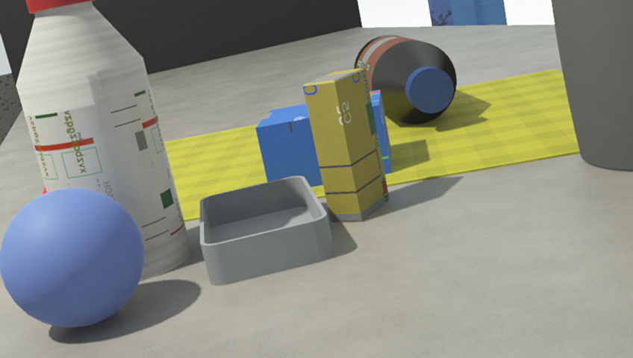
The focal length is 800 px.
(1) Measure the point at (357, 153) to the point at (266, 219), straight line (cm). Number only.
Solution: 6.5
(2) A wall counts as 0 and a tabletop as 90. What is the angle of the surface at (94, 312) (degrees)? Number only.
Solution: 41
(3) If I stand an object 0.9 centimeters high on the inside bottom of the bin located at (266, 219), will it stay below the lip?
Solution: yes
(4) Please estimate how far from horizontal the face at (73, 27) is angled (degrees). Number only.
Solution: 60
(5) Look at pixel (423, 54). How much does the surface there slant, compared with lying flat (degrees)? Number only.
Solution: 32
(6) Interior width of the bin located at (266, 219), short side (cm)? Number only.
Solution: 5.3
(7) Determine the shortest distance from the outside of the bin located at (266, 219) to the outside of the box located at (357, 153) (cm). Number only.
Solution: 0.6
